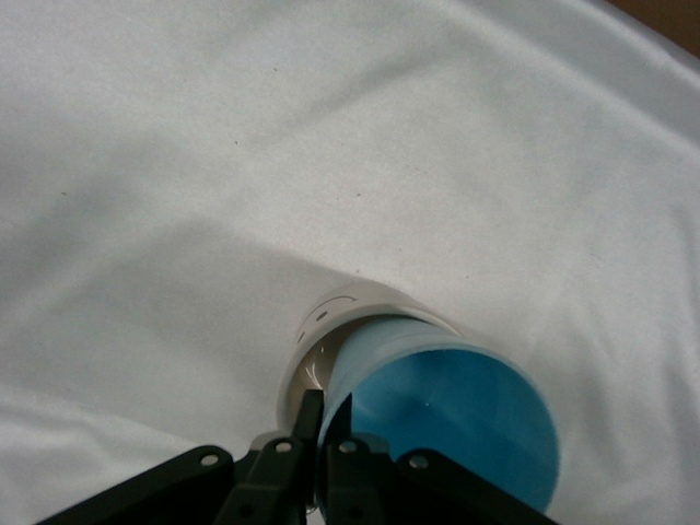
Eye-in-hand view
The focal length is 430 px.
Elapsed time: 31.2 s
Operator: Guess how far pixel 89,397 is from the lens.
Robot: 257 millimeters
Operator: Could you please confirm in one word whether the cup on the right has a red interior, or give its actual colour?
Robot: Blue
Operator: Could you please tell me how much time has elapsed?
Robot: 31.2 seconds
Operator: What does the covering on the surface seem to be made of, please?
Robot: It seems to be made of a smooth, slightly shiny fabric.
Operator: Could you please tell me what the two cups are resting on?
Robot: The two cups are resting on a pale, wrinkled cloth.
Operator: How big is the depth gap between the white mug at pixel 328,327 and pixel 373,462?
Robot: 100 millimeters
